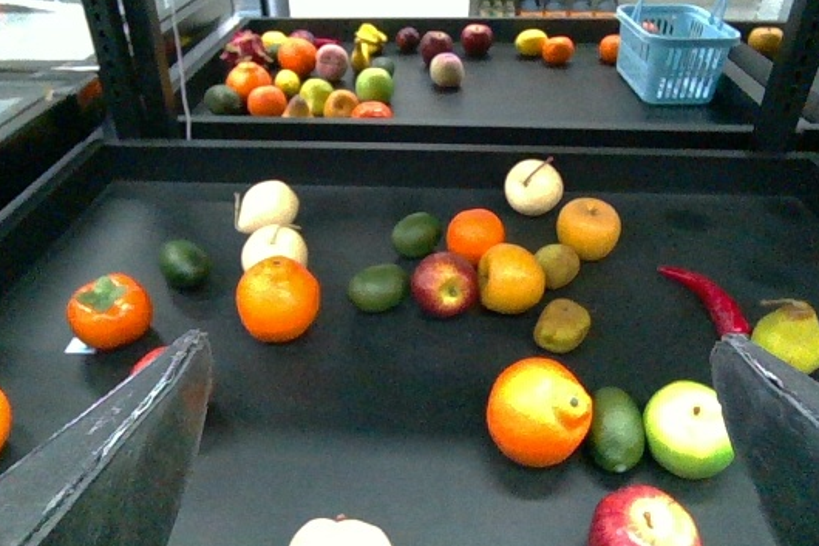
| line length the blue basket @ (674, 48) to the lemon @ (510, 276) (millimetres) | 902 |
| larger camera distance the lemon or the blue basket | blue basket |
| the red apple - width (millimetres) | 81 |
